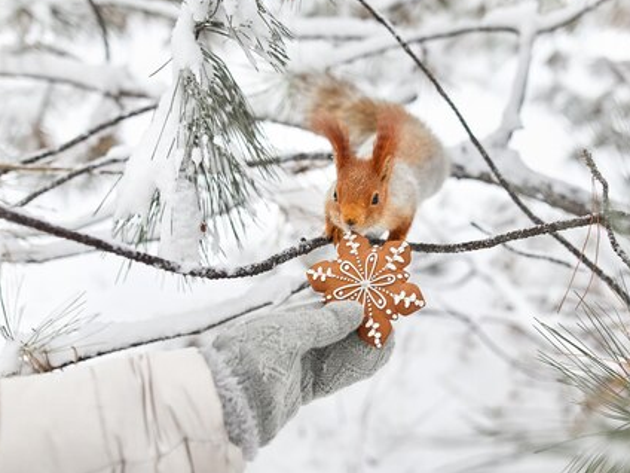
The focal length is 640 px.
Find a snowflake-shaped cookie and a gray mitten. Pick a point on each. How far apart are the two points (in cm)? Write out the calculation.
Snowflake-shaped cookie: pixel (369, 283), depth ≈ 55.1 cm
Gray mitten: pixel (287, 366), depth ≈ 46.7 cm
Offset across the image ≈ 8.0 cm
Depth offset = 55.1 - 46.7 = 8.4 cm
Distance = √(offset across the image² + depth offset²) = √(8.0² + 8.4²) = 11.6 cm
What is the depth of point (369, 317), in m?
0.547
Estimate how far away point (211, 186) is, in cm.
49.0
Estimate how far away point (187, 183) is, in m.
0.466
